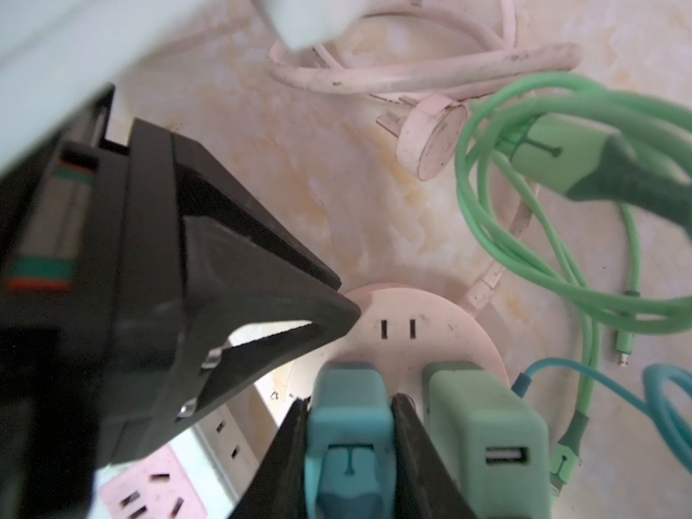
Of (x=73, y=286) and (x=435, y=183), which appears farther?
(x=435, y=183)

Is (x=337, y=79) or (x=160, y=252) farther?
(x=337, y=79)

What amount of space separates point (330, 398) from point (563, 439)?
0.14 m

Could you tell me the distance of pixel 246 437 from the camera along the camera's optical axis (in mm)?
156

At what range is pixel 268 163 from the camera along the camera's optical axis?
0.16m

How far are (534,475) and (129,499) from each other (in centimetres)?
15.3

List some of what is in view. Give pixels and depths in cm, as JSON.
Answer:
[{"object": "blue plug", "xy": [350, 444], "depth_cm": 8.1}, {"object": "green plug", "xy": [481, 422], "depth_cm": 8.6}, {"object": "round pink socket", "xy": [445, 323], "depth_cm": 13.0}]

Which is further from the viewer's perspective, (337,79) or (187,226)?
(337,79)

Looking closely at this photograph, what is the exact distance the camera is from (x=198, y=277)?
55mm

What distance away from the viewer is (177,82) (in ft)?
0.52

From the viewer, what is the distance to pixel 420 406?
12.9 cm

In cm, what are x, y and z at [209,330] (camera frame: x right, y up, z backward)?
(-2.9, -1.4, -6.3)

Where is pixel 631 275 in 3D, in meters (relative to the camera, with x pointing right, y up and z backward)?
(0.161, -0.008, -0.162)

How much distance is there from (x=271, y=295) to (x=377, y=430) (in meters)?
0.05

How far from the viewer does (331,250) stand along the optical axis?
15.8cm

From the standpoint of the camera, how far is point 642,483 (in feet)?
0.52

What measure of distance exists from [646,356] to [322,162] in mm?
206

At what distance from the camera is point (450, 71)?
0.277ft
